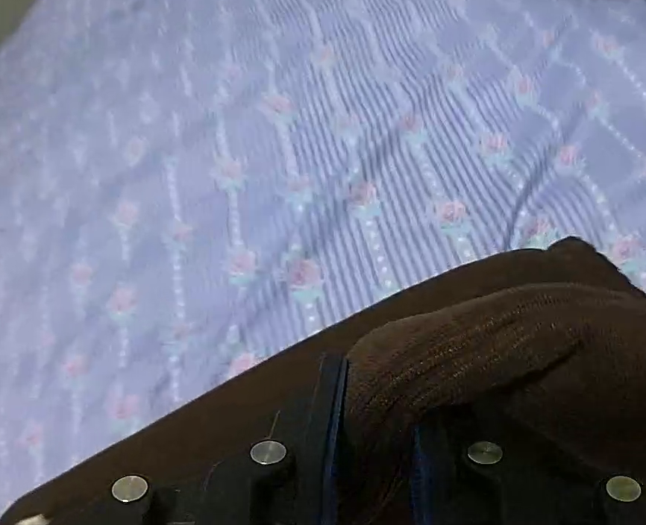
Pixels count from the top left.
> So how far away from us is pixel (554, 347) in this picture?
3.6 inches
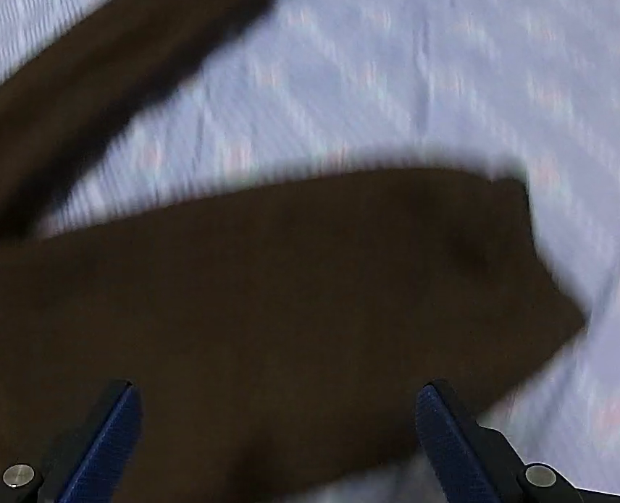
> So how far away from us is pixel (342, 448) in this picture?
7.3 inches
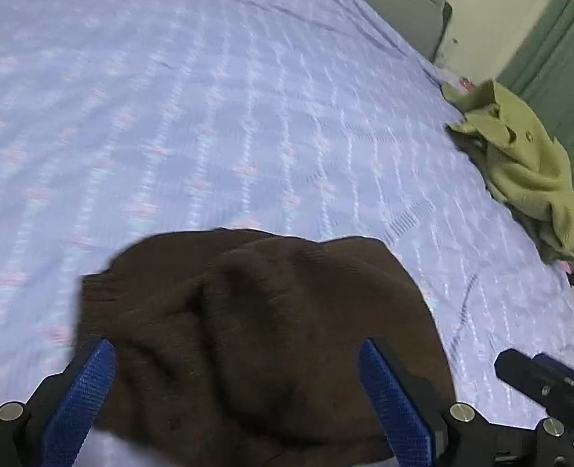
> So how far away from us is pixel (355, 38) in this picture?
39.9 inches
